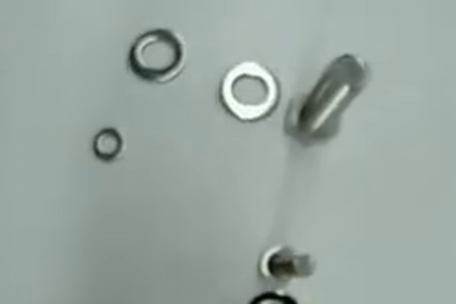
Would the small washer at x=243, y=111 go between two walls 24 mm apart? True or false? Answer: False.
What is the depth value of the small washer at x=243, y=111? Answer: 22.8 cm from the camera.
